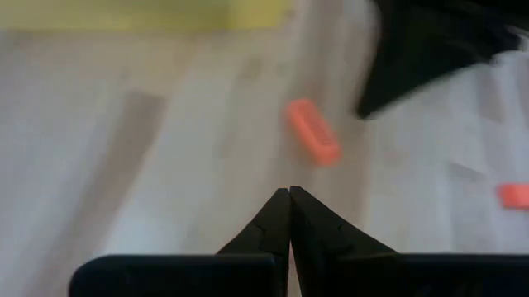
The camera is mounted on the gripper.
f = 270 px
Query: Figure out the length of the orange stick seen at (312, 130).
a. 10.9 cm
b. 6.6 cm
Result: b
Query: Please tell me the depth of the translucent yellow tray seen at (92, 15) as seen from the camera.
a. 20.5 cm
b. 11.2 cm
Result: a
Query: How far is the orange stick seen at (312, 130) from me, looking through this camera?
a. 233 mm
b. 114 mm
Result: a
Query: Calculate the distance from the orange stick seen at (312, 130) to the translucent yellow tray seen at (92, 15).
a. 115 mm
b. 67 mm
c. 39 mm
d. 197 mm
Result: d
